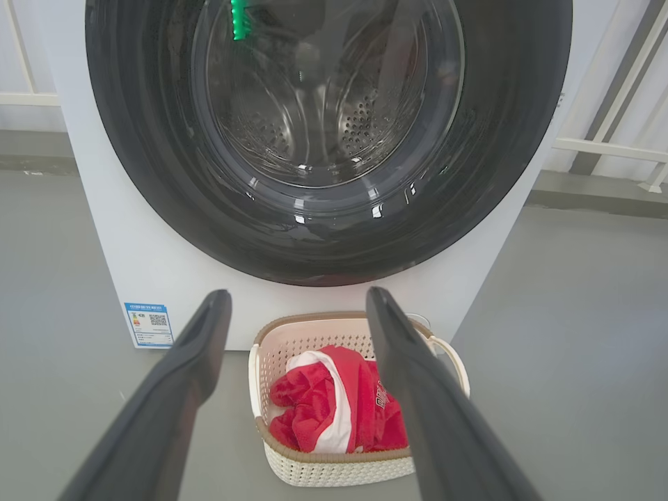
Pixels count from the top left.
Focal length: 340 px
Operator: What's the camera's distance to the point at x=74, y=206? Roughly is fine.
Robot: About 0.92 metres
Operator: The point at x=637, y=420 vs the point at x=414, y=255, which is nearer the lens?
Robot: The point at x=414, y=255
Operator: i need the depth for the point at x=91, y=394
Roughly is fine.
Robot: About 0.51 metres
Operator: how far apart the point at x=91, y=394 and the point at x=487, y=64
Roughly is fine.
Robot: About 0.71 metres
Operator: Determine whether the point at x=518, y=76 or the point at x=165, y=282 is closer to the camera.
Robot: The point at x=518, y=76
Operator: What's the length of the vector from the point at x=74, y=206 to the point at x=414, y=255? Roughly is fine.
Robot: About 1.00 metres
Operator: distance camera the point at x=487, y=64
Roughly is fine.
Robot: About 0.35 metres
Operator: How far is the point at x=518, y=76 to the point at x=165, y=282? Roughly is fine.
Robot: About 0.52 metres
